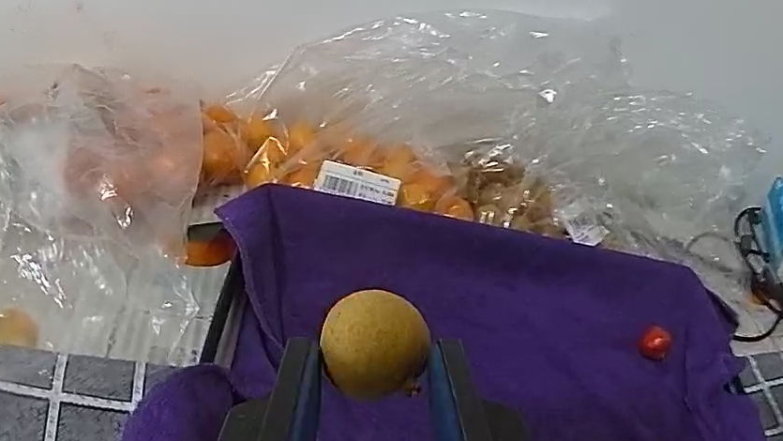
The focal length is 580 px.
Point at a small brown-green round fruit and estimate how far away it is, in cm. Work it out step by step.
Pixel: (375, 342)
Edges: (375, 290), (375, 400)
Size in the image = 400 - 290 = 110 px
Actual size ~ 2.4 cm
Depth = focal length * actual size / size in the image = 580 * 2.4 / 110 = 12.7 cm
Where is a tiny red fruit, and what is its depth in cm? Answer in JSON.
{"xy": [655, 342], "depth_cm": 34.7}
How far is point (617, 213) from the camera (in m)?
0.42
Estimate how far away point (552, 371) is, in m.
0.33
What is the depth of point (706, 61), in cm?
48.3
